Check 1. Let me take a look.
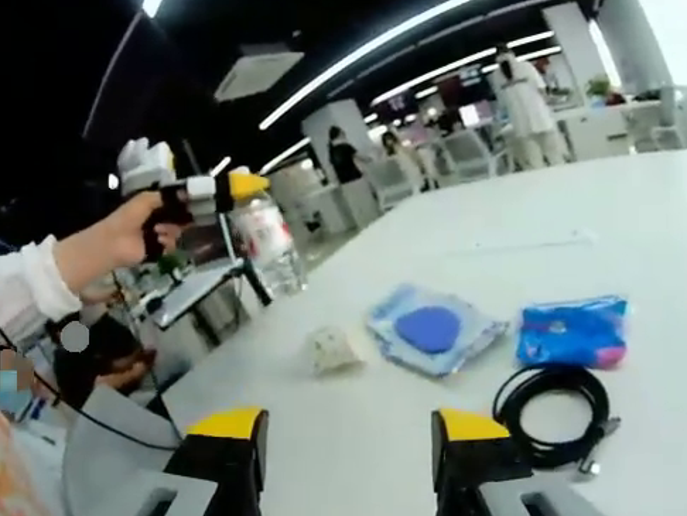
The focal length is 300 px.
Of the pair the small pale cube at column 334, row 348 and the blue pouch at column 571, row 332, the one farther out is the small pale cube.
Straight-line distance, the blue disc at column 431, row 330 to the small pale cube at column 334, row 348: 13 cm.
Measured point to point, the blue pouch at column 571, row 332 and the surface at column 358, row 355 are 29 cm apart.
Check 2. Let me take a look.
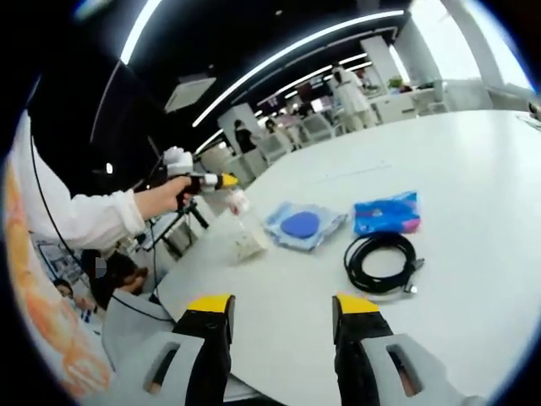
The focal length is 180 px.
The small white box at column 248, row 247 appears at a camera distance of 38 cm.
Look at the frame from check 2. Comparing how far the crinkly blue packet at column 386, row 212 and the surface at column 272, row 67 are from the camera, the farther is the surface at column 272, row 67.
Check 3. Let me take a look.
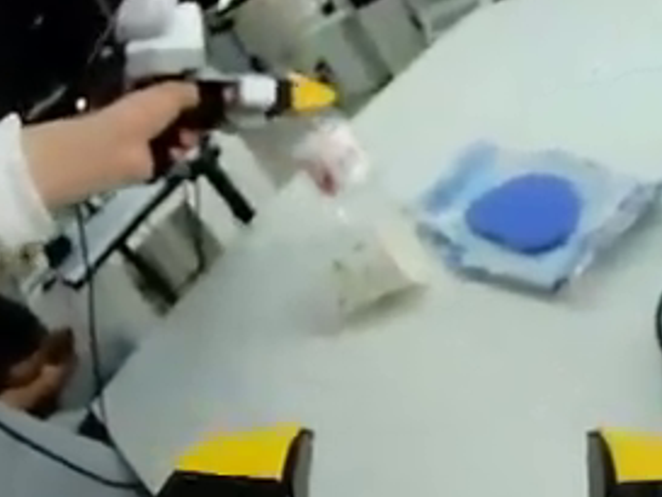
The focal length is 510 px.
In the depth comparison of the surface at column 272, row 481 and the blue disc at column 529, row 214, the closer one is the surface at column 272, row 481.
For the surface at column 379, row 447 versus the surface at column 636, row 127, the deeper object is the surface at column 636, row 127.
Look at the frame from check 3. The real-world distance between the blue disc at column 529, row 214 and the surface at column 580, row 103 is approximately 20 cm.
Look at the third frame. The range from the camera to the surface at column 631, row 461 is 8 cm.
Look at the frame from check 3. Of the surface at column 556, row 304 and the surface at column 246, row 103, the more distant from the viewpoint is the surface at column 246, row 103.
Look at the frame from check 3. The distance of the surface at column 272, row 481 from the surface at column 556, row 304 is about 25 cm.
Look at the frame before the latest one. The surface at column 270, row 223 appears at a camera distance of 47 cm.
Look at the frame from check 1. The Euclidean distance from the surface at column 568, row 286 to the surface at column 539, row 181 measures 57 cm.
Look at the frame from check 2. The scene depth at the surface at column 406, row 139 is 52 cm.
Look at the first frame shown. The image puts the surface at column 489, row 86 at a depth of 259 cm.
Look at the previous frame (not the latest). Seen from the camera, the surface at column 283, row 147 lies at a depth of 287 cm.
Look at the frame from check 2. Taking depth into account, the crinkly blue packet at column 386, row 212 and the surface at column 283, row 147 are 280 cm apart.
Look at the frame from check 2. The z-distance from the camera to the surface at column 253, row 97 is 484 cm.
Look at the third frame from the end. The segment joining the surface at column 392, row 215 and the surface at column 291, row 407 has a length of 86 cm.
